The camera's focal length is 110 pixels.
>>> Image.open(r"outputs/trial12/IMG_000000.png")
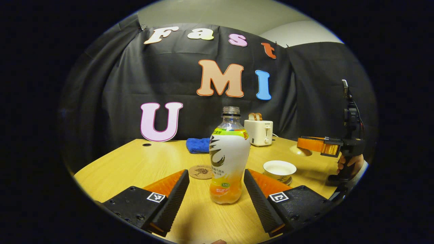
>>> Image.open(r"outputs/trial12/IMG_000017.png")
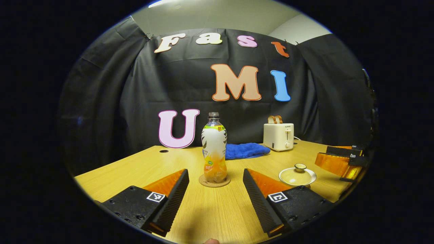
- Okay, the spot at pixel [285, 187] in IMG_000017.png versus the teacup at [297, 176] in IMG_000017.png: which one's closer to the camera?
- The spot at pixel [285, 187] in IMG_000017.png
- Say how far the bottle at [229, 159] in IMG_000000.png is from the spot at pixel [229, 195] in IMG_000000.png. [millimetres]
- 98 millimetres
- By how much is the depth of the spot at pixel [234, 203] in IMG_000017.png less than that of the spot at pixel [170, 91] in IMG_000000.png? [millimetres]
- 479 millimetres
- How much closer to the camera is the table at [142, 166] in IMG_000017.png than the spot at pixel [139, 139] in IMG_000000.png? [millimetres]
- 308 millimetres
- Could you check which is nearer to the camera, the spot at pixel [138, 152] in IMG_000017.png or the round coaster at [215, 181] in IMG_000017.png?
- The round coaster at [215, 181] in IMG_000017.png
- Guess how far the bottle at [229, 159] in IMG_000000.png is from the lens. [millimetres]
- 147 millimetres
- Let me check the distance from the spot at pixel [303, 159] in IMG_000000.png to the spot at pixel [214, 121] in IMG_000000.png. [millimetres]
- 619 millimetres
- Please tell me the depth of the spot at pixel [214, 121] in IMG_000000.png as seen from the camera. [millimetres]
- 754 millimetres
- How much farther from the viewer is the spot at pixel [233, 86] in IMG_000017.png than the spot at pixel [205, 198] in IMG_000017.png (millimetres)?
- 509 millimetres
